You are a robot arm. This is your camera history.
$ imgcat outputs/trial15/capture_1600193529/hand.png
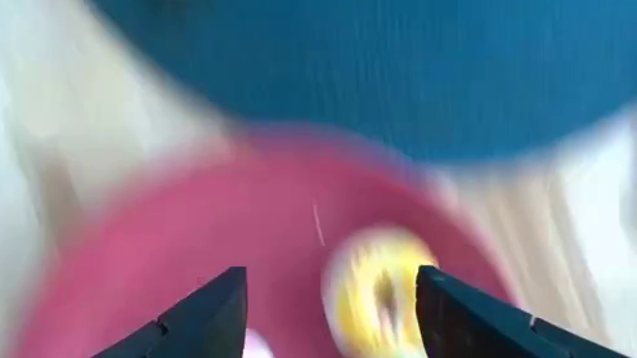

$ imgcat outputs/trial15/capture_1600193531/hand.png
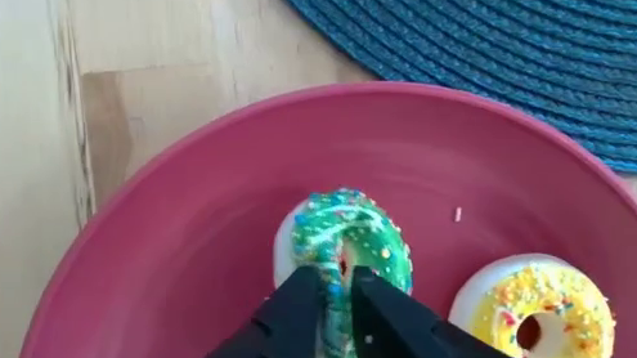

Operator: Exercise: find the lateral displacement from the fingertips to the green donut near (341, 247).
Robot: 2 mm to the right.
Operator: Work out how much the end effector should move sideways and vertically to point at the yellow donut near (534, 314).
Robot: 58 mm to the right, 13 mm down.
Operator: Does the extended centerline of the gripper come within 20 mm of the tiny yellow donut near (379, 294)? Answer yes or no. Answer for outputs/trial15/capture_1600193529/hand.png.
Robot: No.
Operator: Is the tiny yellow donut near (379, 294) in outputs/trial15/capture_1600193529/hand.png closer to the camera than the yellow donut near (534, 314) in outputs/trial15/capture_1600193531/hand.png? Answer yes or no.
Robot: No.
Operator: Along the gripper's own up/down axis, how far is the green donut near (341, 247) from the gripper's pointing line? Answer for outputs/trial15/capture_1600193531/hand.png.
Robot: 8 mm up.
